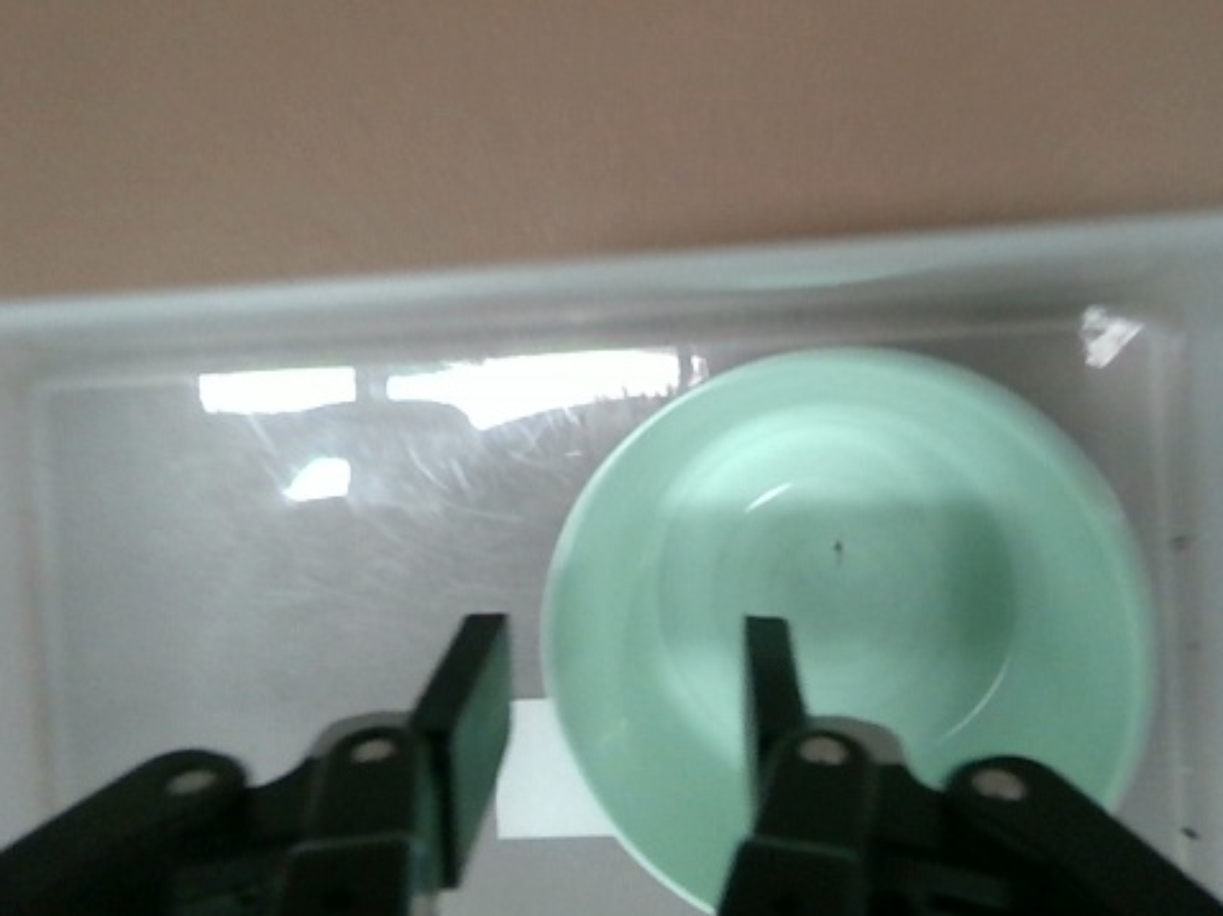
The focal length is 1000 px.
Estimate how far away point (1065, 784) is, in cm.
11.0
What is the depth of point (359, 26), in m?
0.255
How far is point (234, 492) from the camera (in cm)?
25.7
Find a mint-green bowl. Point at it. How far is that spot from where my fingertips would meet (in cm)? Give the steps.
Where the fingertips would meet: pixel (621, 710), depth ~ 16.4 cm
Mint-green bowl: pixel (871, 497), depth ~ 24.3 cm
Ahead = object depth - fingertip depth = 24.3 - 16.4 = 7.9 cm
Right of the fingertips ~ 5.6 cm
Down from the fingertips ~ -2.3 cm
Distance = sqrt(ahead**2 + right**2 + down**2) = sqrt(7.9**2 + 5.6**2 + (-2.3)**2) = 10.0 cm
